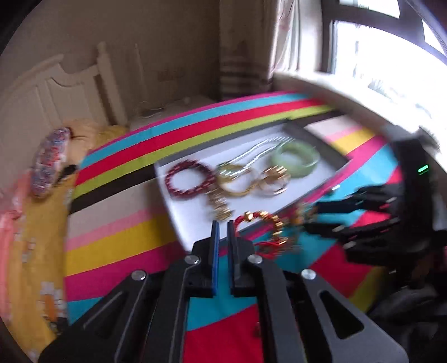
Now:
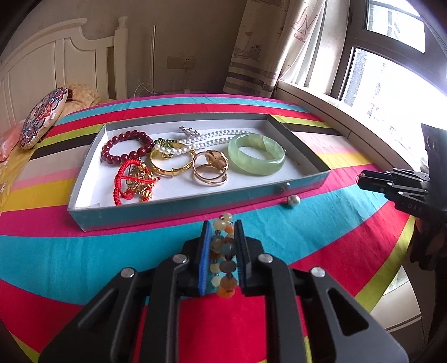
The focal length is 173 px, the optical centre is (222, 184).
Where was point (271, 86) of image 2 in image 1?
[269, 79]
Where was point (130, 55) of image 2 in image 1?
[119, 78]
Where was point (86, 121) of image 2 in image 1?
[116, 159]
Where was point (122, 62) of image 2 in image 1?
[114, 87]
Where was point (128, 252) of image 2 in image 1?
hidden
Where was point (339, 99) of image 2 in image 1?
[329, 72]
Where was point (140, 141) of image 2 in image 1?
[195, 169]
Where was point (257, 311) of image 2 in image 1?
[336, 269]
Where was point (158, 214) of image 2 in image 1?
[258, 228]
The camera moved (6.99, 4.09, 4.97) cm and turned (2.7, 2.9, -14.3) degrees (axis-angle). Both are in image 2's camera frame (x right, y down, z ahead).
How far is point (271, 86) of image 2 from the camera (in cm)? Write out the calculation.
Match in image 1: (269, 79)
Lens distortion: too large to triangulate
Estimated depth ~ 63.0 cm
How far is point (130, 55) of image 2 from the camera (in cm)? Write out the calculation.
Match in image 1: (119, 78)
Lens distortion: too large to triangulate
Estimated depth ~ 70.5 cm
